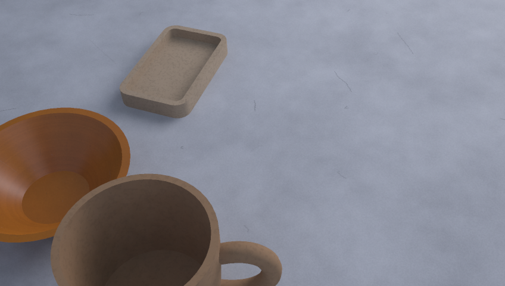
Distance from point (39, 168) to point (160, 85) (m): 0.105 meters
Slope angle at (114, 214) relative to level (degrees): 87 deg
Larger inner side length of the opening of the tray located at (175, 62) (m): 0.078 meters
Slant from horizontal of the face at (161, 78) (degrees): 0 deg
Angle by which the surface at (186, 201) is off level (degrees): 88 deg
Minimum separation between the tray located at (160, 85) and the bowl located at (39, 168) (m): 0.041 meters
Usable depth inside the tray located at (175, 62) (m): 0.008 meters
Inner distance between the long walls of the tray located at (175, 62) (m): 0.045 meters
